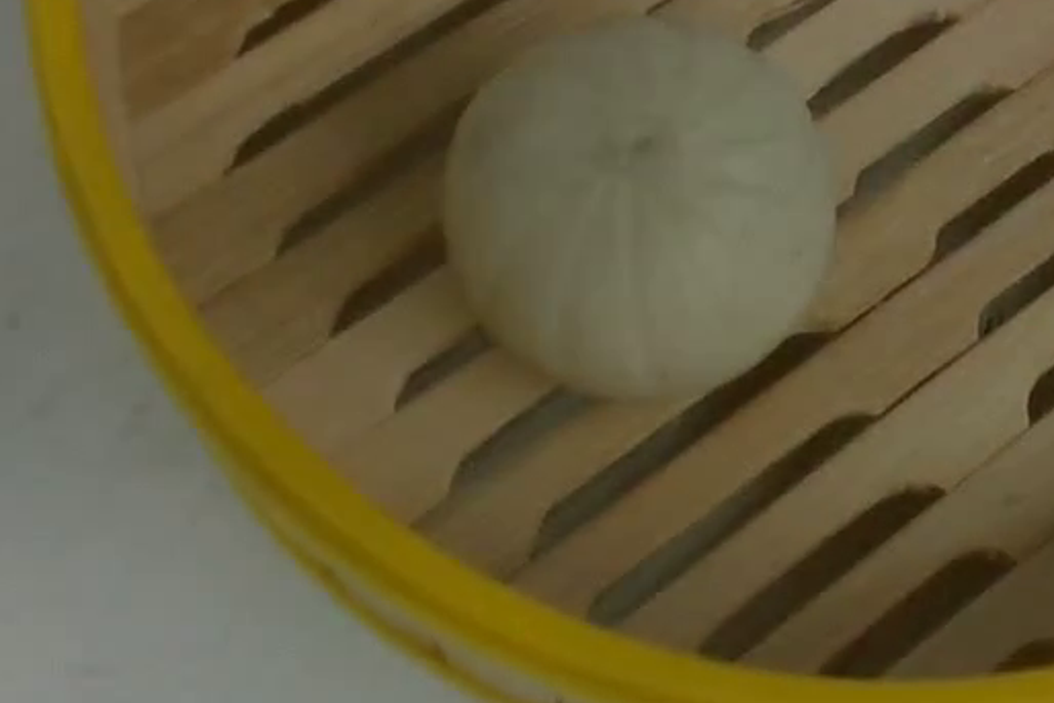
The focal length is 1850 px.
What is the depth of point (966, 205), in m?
0.280
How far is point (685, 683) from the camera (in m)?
0.217
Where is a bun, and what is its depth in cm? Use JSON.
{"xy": [640, 203], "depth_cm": 23.7}
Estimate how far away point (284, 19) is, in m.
0.278
